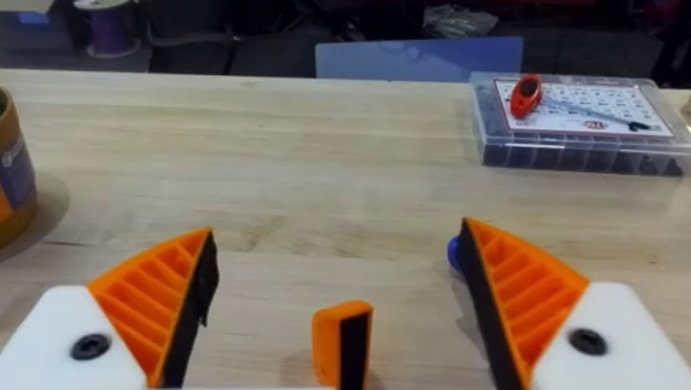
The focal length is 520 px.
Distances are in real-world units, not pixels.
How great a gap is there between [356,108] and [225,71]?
1.08m

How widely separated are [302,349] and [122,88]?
0.43 meters

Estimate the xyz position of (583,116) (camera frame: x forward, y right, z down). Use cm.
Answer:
(50.3, 22.7, -7.5)

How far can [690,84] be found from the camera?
2.19 m

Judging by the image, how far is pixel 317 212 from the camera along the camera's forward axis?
444mm

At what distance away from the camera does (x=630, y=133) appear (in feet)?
1.58

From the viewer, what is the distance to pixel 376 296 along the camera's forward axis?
373 mm

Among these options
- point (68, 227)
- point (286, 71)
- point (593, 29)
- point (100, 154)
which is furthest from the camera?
point (593, 29)

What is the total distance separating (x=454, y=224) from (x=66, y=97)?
0.47m

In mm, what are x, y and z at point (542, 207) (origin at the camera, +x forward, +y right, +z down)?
(455, 170, 10)

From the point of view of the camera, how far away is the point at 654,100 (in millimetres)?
526

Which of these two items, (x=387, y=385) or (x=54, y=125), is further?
(x=54, y=125)

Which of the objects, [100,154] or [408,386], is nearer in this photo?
[408,386]

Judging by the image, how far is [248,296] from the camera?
37.0cm

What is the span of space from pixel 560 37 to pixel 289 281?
2958mm

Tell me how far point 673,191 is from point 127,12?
286.7cm

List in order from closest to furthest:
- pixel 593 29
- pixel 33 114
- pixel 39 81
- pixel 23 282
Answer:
pixel 23 282 → pixel 33 114 → pixel 39 81 → pixel 593 29

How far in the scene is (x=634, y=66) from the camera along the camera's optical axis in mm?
2639

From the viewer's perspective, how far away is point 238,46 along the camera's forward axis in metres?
1.71

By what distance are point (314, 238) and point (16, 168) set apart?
235 millimetres

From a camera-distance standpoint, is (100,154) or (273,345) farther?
(100,154)

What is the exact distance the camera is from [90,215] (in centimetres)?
43.4

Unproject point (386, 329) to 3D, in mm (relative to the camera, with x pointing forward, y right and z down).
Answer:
(351, 27, 91)
